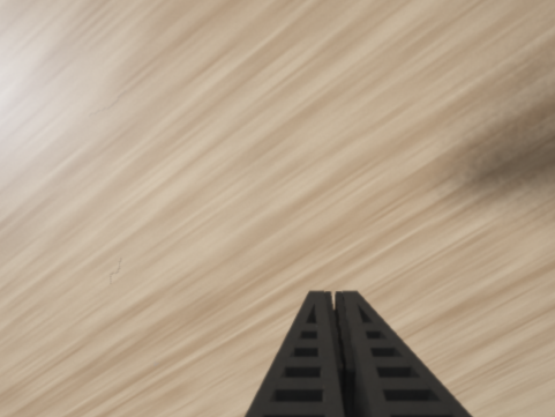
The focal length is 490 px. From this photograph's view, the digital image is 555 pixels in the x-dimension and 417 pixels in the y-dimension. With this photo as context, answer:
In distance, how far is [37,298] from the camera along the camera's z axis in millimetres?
202

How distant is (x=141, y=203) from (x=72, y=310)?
0.059 meters

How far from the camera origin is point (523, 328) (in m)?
0.200

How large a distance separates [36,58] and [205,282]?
10.0 centimetres

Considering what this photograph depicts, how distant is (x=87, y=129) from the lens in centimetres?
17.3

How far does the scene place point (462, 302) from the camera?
0.196 meters

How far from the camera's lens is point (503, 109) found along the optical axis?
16.5 centimetres

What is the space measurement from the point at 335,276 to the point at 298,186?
0.041 metres

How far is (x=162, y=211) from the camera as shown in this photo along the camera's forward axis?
7.27 inches

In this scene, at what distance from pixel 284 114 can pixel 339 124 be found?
2.0 centimetres

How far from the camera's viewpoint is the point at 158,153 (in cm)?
17.5

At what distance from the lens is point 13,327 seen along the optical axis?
208 mm

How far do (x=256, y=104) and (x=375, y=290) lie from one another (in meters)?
0.087

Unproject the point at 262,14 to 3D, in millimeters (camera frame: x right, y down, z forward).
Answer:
(-5, -62, 156)

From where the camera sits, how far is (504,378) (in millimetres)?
210

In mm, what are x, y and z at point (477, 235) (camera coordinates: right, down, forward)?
(76, 10, 184)

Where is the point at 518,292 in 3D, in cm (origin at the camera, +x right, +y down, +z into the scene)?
(9.7, 3.4, 19.3)
